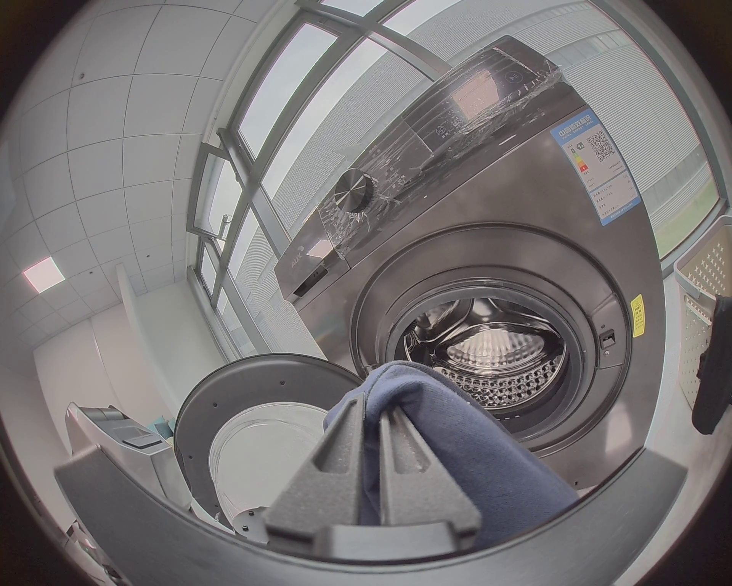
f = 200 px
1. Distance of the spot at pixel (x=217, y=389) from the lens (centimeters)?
roughly 26.3 centimeters
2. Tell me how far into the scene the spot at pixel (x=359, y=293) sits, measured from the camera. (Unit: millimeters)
roughly 322 millimeters
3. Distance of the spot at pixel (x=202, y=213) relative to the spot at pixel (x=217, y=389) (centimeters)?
roughly 298.9 centimeters
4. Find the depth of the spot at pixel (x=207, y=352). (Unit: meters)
roughly 2.908 meters
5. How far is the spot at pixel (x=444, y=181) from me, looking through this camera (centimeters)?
roughly 19.2 centimeters
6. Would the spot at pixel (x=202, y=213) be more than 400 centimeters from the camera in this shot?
no
